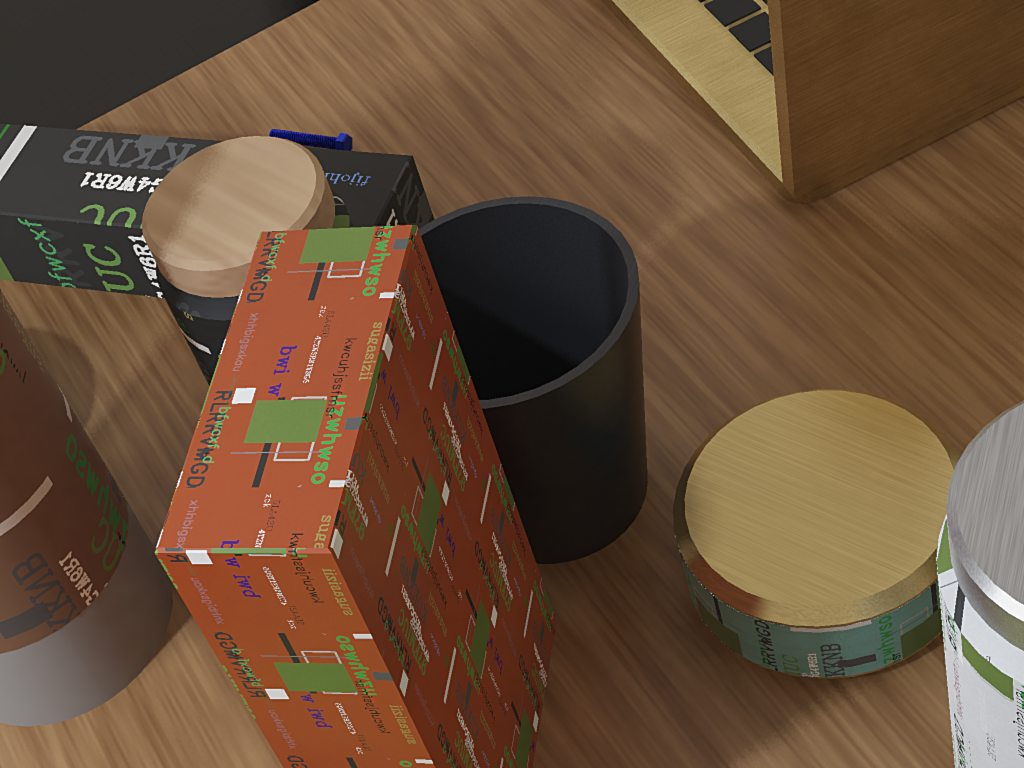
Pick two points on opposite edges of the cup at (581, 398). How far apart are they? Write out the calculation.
Physical size ~ 10.9 cm
Edges: (510, 197), (627, 528)
Apparent size = sqrt((627 - 510)**2 + (528 - 197)**2) = 351 px
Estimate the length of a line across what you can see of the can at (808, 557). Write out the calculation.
Physical size ~ 8.6 cm
Edges: (796, 676), (826, 389)
Apparent size = sqrt((826 - 796)**2 + (676 - 389)**2) = 289 px
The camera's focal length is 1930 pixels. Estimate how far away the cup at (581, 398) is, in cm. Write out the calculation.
Distance = focal length * physical size / apparent size = 1930 * 10.9 / 351 = 59.9 cm
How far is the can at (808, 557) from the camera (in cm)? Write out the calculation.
Distance = focal length * physical size / apparent size = 1930 * 8.6 / 289 = 57.4 cm
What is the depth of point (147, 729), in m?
0.59
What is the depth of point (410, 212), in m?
0.68
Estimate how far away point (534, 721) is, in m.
0.56
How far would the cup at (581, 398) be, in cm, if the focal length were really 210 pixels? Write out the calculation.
Distance = focal length * physical size / apparent size = 210 * 10.9 / 351 = 6.5 cm
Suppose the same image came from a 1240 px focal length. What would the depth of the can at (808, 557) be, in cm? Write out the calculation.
Distance = focal length * physical size / apparent size = 1240 * 8.6 / 289 = 36.9 cm
